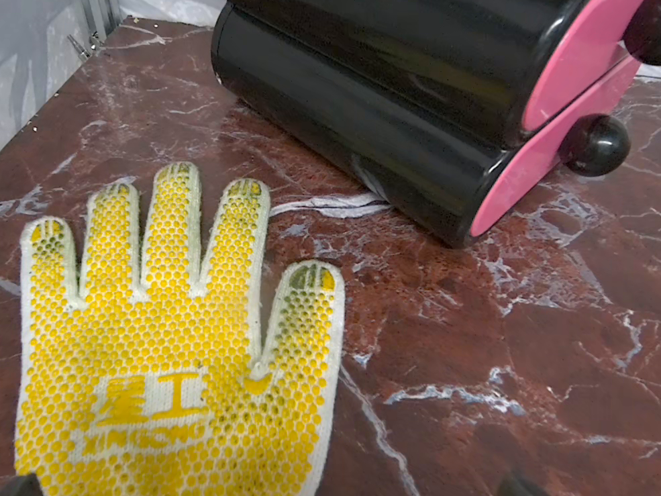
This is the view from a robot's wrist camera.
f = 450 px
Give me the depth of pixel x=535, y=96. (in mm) About 175 mm.
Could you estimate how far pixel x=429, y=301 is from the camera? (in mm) About 225 mm.
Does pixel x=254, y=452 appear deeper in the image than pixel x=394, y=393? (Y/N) N.
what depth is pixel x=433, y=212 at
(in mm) About 225 mm.
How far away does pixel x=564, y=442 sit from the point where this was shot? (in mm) About 190 mm.
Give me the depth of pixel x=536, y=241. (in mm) About 258 mm.
